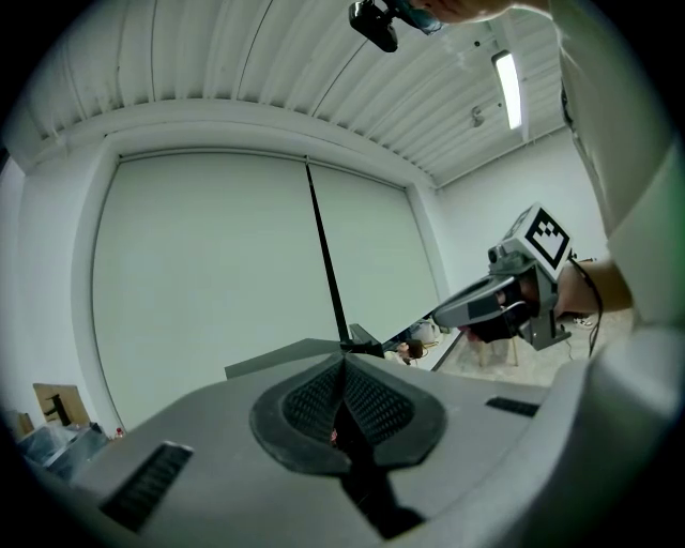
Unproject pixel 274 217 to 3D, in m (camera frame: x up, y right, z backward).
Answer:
(0.452, -0.543, -1.191)

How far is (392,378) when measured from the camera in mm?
67

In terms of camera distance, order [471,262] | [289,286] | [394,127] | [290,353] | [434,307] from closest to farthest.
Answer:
[290,353]
[289,286]
[394,127]
[434,307]
[471,262]

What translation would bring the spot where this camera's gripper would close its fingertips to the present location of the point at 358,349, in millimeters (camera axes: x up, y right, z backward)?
(-178, 39, -359)

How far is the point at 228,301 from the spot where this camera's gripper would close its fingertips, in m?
1.09

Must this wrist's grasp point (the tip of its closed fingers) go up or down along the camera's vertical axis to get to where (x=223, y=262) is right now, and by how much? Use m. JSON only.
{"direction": "up", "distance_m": 0.131}

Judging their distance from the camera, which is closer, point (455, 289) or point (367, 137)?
point (367, 137)

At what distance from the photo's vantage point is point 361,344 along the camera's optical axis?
1.537 feet

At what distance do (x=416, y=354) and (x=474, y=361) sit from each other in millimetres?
915

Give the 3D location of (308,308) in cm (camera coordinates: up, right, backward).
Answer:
(-26.3, -25.9, -120.2)

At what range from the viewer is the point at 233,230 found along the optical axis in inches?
39.37

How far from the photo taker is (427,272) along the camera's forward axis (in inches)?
88.96

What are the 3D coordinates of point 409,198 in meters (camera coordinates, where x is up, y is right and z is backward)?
(1.257, 1.099, -2.416)

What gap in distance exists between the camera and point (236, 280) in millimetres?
953

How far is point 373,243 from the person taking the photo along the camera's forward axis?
1717mm

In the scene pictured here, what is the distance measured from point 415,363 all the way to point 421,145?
291.5 cm

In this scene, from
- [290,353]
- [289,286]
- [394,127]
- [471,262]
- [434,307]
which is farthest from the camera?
[471,262]

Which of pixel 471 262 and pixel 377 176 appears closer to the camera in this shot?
pixel 377 176

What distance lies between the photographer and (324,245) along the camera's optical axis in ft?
4.57

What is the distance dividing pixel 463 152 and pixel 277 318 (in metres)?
3.65

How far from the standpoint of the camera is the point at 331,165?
1620 millimetres

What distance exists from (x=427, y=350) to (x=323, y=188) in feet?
6.52

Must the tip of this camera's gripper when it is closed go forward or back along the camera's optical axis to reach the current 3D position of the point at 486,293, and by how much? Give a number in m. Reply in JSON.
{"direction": "forward", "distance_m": 0.026}

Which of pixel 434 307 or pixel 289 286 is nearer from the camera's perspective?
pixel 289 286

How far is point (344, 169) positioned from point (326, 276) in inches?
52.21

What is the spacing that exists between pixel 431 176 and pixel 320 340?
11.730 ft

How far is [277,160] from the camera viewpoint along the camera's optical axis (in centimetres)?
130.5
